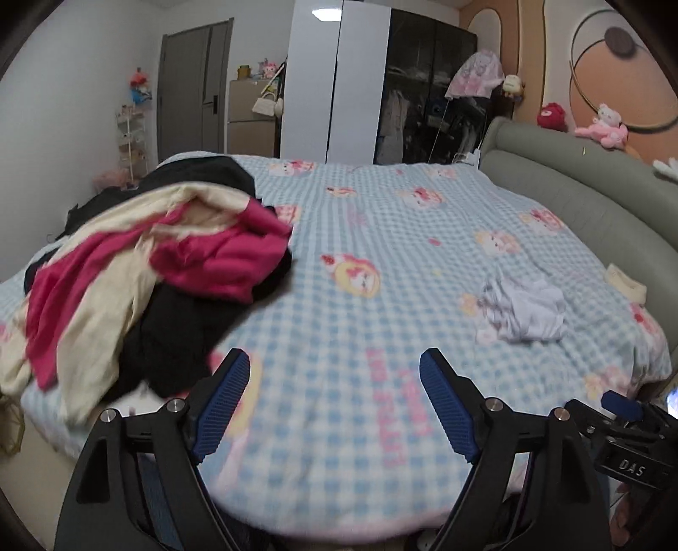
Guess how far the spot at (203, 133) is from the lens. Reply in plain English.
The range from the camera to the spot at (203, 133) is 2.25 m.
Tell which is farther away: the spot at (346, 137) or the spot at (257, 187). Reply in plain English.
Of the spot at (346, 137) and the spot at (257, 187), the more remote from the camera is the spot at (346, 137).
Depth ordering question: the spot at (236, 117) in front of the spot at (367, 70) relative to the camera?
No
